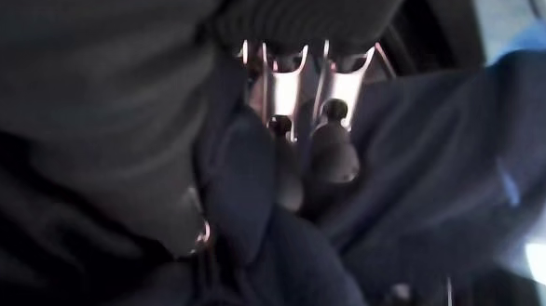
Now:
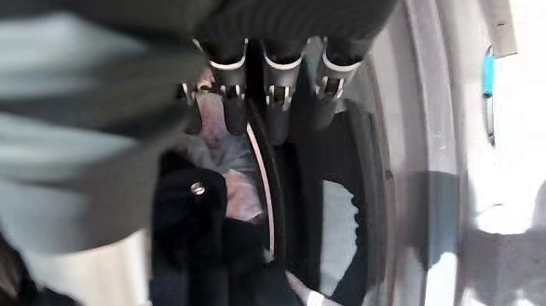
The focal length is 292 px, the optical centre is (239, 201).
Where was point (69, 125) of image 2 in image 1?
moved
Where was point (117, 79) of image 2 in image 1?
on the gripper
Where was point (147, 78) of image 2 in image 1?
on the gripper
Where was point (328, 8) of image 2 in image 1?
on the gripper
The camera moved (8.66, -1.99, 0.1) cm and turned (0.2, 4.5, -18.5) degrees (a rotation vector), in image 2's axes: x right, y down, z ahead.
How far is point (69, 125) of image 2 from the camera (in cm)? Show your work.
Same point in image 1: it moved, so can't triangulate
Estimated depth ≈ 5.1 cm
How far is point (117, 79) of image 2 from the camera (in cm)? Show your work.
Same point in image 1: it moves with the camera, so can't triangulate
Estimated depth ≈ 5.0 cm
